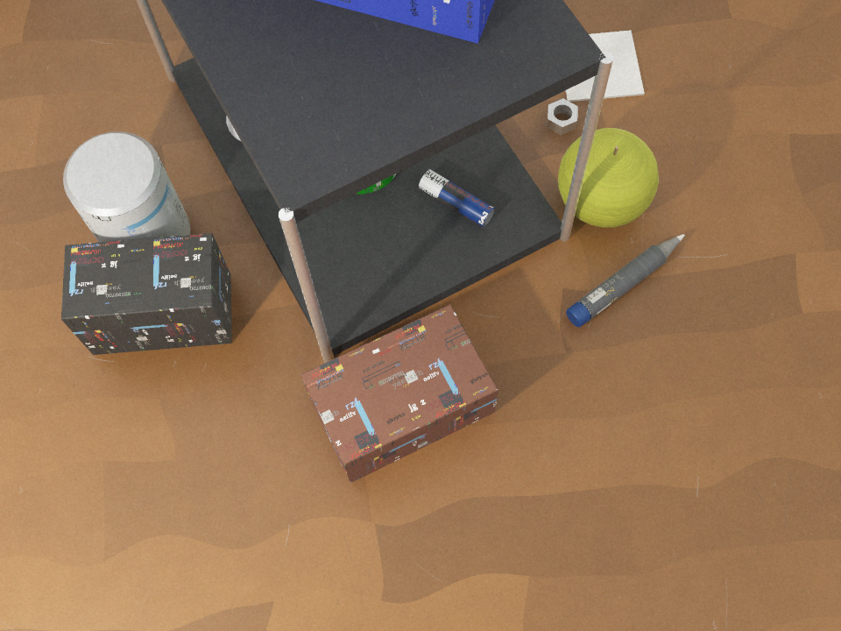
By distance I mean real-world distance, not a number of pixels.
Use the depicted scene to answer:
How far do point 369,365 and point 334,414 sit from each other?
0.05 metres

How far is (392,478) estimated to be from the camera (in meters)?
0.81

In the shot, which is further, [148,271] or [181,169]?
[181,169]

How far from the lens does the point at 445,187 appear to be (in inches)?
34.09

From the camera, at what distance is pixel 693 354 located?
2.759ft

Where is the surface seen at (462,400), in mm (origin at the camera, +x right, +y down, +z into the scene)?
(31, 63, 770)

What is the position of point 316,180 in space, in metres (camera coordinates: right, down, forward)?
(-0.062, -0.081, 0.625)

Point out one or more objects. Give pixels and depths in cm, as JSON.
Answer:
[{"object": "battery", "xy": [456, 198], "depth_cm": 86.3}, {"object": "can", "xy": [123, 189], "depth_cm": 78.4}]

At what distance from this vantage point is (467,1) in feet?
2.05

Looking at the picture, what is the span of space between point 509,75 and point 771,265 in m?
0.34

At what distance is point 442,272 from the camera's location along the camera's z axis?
0.86 m

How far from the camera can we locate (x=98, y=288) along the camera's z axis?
78.8cm

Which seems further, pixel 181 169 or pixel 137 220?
pixel 181 169

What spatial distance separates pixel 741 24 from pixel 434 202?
34.2cm

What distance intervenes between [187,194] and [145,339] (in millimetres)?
146

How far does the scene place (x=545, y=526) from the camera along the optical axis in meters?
0.79

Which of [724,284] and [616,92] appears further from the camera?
[616,92]

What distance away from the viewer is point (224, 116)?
3.012 ft
